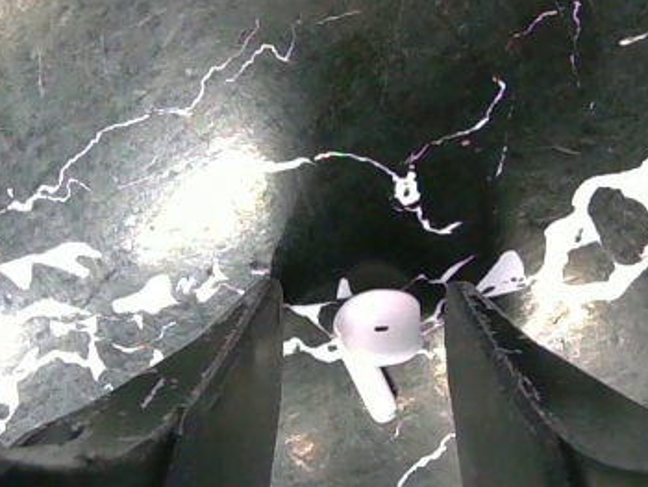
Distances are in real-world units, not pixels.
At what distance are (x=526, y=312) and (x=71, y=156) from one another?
99mm

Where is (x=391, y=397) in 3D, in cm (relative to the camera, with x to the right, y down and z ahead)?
(1.5, 3.3, 16.0)

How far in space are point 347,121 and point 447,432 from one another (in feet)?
0.243

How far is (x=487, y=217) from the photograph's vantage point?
0.144m

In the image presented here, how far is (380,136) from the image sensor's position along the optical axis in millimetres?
141

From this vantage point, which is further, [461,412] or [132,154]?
[132,154]

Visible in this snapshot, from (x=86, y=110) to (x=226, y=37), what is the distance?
0.032 metres

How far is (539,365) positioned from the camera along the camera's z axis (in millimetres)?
94

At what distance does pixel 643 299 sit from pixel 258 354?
0.083 metres

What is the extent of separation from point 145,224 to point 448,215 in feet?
0.206

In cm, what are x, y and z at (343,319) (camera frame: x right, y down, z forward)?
(0.4, 1.5, 14.6)

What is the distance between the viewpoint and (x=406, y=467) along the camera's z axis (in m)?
0.169

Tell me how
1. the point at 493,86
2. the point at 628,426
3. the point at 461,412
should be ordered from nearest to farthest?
1. the point at 628,426
2. the point at 461,412
3. the point at 493,86

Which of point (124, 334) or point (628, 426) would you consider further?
point (124, 334)

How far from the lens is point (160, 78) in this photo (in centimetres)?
14.1

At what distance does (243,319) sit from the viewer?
0.386ft

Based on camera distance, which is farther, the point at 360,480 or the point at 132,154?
the point at 360,480

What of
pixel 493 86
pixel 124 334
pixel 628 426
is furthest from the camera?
pixel 124 334

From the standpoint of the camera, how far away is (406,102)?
0.137 metres

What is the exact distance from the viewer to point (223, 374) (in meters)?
0.095

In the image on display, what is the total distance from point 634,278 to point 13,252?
13.0 centimetres

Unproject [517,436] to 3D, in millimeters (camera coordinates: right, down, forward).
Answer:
(20, 20, 76)

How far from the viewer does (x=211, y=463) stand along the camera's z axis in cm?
8.4
